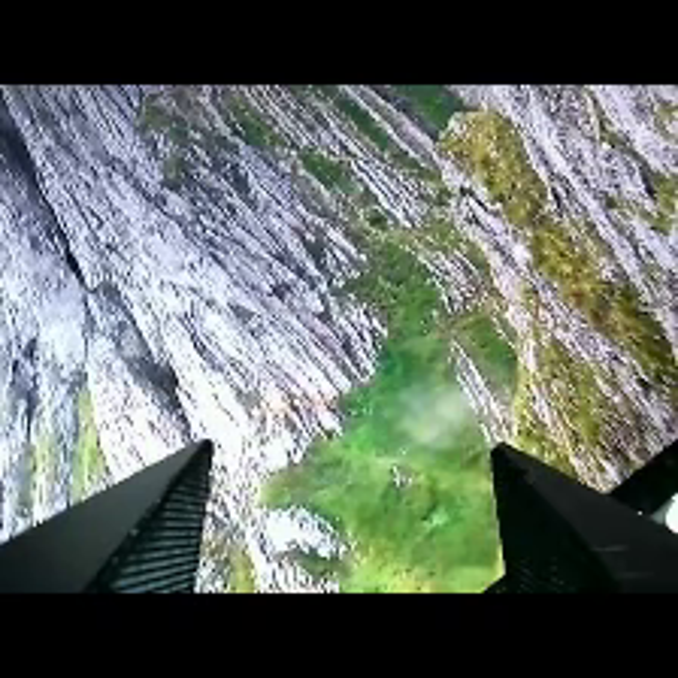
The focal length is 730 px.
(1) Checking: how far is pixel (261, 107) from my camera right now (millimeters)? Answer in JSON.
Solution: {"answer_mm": 563}
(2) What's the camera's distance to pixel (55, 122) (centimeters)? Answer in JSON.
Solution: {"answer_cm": 54}
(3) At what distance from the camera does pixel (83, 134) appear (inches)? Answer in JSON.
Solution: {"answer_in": 21}
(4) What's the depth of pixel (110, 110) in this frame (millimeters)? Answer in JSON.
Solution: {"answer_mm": 550}
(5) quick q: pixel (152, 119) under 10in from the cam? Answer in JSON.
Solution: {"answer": false}
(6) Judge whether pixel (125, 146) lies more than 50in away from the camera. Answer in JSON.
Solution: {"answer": false}
